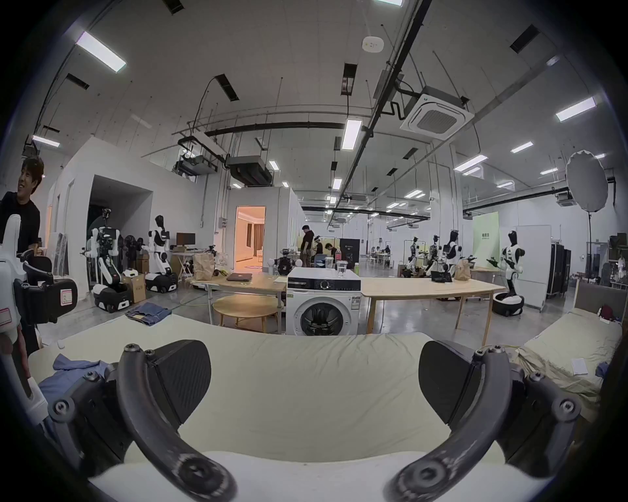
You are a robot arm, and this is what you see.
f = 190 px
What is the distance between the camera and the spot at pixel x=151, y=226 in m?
Looks like 3.63 m.
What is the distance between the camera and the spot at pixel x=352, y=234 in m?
Looks like 8.06 m.
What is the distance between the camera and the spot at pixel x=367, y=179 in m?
Looks like 8.27 m.
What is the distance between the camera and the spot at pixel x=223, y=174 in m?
Looks like 5.73 m.
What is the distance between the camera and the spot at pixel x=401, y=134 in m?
Looks like 5.21 m.
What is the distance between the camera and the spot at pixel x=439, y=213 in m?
Looks like 5.38 m.
